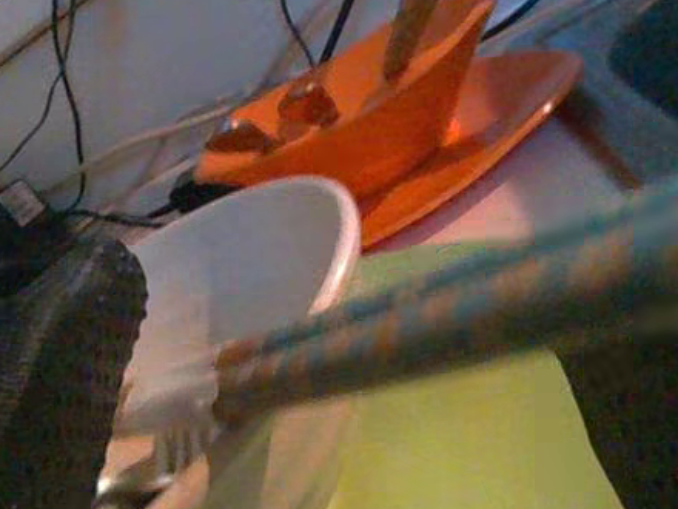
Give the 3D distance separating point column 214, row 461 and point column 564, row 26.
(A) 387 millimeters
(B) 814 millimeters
(A) 387 millimeters
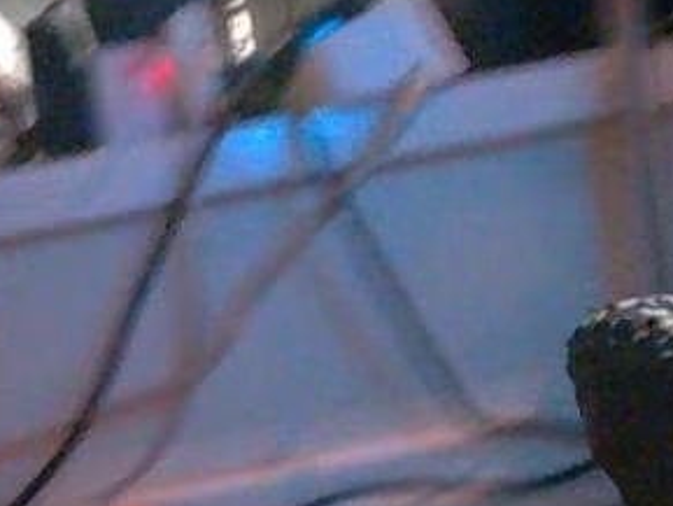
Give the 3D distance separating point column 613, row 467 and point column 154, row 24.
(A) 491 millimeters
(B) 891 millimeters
(A) 491 millimeters
